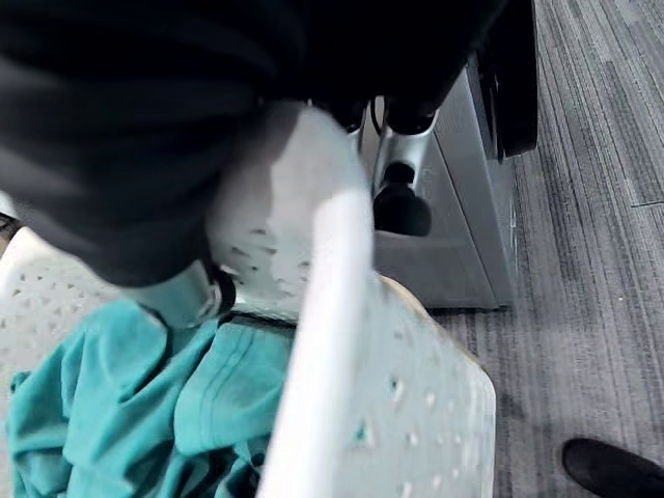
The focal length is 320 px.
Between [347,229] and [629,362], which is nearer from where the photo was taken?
[347,229]

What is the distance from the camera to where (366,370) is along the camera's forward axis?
0.066 meters

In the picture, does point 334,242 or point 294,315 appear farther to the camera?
point 294,315

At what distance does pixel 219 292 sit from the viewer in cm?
9.6

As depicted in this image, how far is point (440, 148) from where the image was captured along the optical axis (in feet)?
0.934

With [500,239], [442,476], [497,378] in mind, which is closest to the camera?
[442,476]

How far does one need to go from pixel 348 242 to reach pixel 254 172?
2.4 centimetres

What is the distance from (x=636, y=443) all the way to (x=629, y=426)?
0.072 feet

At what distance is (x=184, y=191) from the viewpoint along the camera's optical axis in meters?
0.062

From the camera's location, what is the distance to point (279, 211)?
7.0cm

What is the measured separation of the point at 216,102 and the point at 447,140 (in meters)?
0.265

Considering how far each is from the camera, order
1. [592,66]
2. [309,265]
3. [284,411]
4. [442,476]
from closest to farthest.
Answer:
1. [284,411]
2. [309,265]
3. [442,476]
4. [592,66]

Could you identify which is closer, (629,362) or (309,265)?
(309,265)

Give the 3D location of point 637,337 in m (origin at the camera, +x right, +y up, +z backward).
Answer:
(0.488, -0.109, -0.505)

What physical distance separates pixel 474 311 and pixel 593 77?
26.90 inches

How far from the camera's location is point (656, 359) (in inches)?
19.02

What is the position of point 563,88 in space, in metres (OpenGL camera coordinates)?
(0.590, 0.442, -0.801)

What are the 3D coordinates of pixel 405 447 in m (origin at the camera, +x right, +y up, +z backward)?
(0.021, -0.048, -0.087)

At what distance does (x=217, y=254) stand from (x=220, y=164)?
27mm

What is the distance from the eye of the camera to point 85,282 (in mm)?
237

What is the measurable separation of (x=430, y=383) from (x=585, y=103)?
0.967m

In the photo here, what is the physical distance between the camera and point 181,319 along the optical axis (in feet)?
0.306

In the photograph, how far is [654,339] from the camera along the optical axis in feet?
1.624
